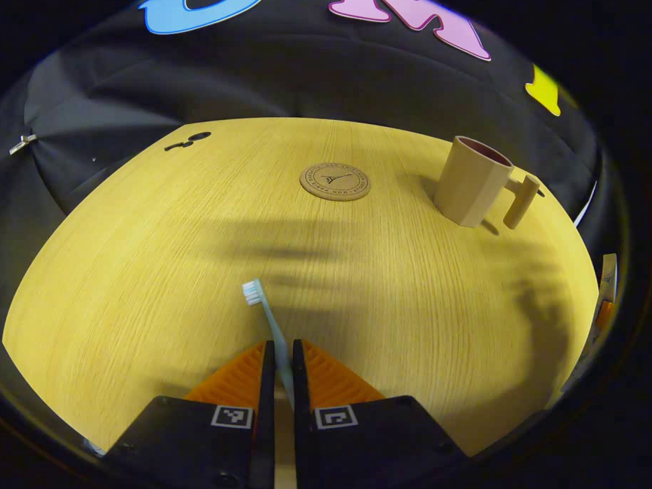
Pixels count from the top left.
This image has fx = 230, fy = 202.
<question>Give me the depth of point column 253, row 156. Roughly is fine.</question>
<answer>~33 centimeters</answer>
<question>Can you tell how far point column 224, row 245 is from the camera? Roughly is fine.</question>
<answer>~20 centimeters</answer>
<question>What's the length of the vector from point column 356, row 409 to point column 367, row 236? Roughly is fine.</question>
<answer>~18 centimeters</answer>
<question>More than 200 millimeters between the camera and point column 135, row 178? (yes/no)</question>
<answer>Yes</answer>
